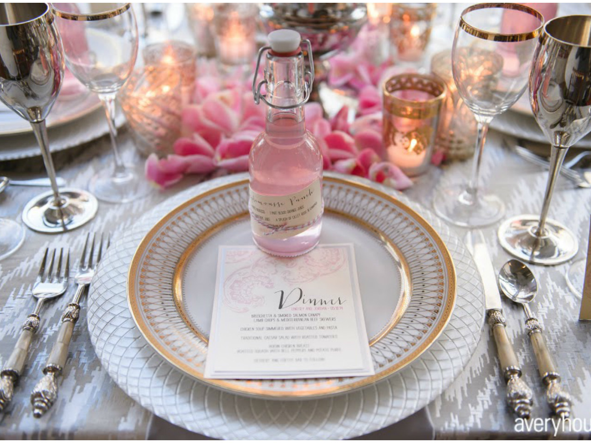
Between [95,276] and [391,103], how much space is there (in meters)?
0.49

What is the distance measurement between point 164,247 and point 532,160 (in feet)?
2.02

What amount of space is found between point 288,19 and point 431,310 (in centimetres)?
58

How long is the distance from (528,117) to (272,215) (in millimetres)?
547

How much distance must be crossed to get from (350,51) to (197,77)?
368 millimetres

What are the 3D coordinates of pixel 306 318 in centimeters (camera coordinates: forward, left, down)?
(60, -1, 11)

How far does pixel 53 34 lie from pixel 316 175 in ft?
1.18

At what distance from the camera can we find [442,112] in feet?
2.83

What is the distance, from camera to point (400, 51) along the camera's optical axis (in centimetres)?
116

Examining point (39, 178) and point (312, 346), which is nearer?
point (312, 346)

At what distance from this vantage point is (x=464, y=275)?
65cm

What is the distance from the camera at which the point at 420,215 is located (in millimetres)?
708

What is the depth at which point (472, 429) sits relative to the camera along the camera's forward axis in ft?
1.77

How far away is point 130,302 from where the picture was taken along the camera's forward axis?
595mm

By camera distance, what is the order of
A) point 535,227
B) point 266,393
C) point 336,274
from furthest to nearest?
point 535,227
point 336,274
point 266,393

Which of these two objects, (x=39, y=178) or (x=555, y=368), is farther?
(x=39, y=178)

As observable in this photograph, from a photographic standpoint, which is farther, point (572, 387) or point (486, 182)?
point (486, 182)

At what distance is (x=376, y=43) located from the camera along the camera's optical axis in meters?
1.14

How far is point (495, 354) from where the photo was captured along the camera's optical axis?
0.60 metres

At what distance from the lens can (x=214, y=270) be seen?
68 cm

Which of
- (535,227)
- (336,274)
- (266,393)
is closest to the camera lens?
(266,393)

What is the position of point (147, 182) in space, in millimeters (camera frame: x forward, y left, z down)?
(884, 239, -62)

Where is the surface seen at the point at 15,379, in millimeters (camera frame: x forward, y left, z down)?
(572, 293, 166)
